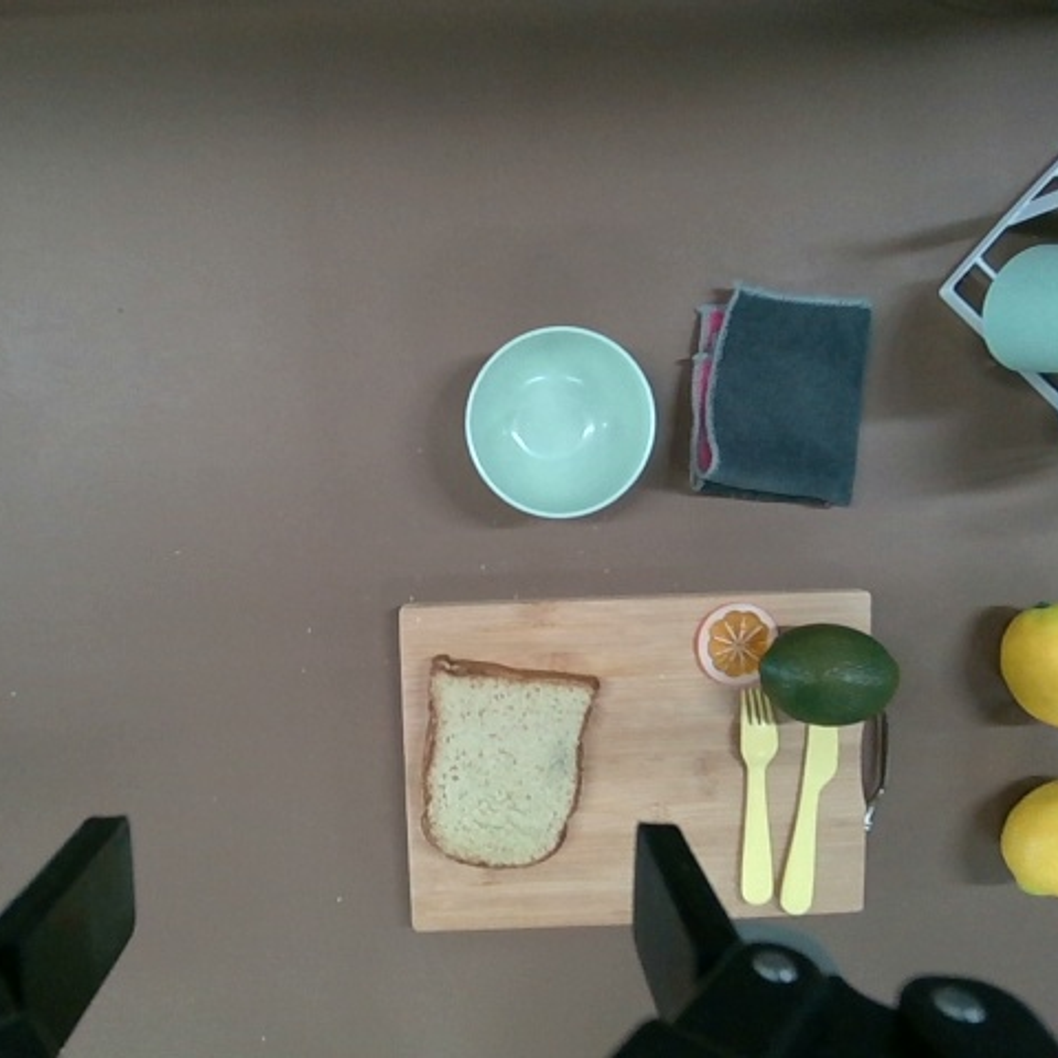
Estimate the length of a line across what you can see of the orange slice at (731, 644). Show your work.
Actual size ~ 5.8 cm
Opposite edges: (716, 680), (749, 603)
Apparent size = sqrt((749 - 716)**2 + (680 - 603)**2) = 84 px
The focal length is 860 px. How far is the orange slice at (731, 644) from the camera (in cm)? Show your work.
Depth = focal length * actual size / apparent size = 860 * 5.8 / 84 = 59.4 cm
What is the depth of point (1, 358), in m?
0.58
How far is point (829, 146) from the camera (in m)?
0.57
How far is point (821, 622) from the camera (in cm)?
59.0
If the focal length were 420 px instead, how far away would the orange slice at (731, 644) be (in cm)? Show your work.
Depth = focal length * actual size / apparent size = 420 * 5.8 / 84 = 29.0 cm
